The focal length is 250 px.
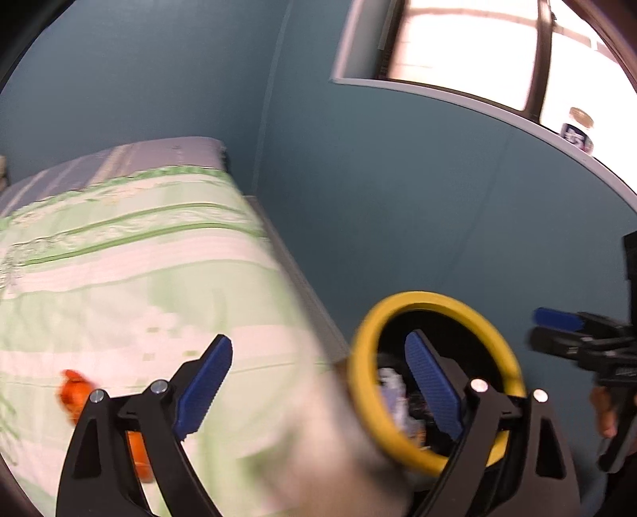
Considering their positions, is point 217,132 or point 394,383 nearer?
point 394,383

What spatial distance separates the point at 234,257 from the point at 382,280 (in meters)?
0.449

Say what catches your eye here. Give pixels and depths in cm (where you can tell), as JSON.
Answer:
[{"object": "window ledge", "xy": [476, 105]}, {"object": "yellow-rimmed bin", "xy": [360, 382], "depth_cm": 22.4}, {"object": "jar", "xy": [577, 129]}, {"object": "bed", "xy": [120, 246], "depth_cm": 32.4}]

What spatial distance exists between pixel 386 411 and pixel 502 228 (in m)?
0.378

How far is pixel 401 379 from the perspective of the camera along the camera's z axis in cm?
43.1

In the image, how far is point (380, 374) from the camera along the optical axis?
435 millimetres

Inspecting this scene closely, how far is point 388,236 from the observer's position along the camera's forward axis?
2.070 feet

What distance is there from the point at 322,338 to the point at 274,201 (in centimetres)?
83.0

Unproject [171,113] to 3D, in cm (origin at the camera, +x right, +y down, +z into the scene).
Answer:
(-89.4, -95.3, 106.1)

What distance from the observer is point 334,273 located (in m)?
0.897

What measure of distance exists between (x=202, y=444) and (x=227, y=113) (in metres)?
1.650

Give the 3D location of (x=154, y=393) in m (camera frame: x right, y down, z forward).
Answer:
(-0.057, 0.042, 0.062)

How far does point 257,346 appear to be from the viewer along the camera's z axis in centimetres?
25.3

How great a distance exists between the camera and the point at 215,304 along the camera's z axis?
11.03 inches

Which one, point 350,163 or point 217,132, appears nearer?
point 350,163

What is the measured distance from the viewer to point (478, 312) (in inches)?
16.53

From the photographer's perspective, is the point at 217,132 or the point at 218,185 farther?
the point at 217,132

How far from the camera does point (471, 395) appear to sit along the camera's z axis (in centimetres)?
6.3
